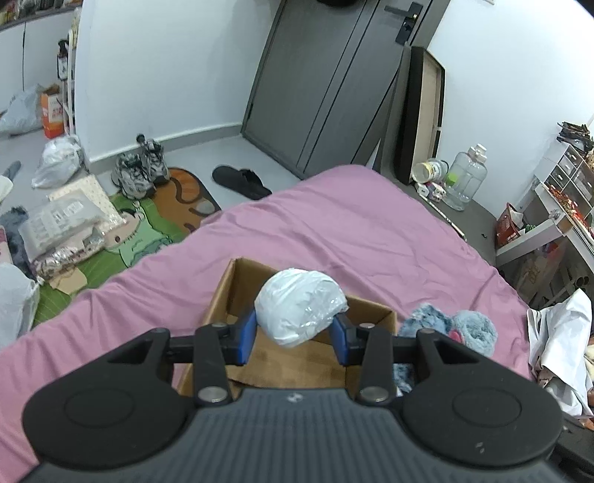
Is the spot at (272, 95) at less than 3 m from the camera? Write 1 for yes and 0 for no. 1
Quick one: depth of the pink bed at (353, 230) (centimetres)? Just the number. 45.0
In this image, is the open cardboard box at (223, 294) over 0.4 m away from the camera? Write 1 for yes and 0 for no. 0
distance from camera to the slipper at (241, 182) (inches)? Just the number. 44.7
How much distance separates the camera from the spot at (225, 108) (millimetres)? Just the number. 1336
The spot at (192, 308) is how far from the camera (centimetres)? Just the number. 27.3
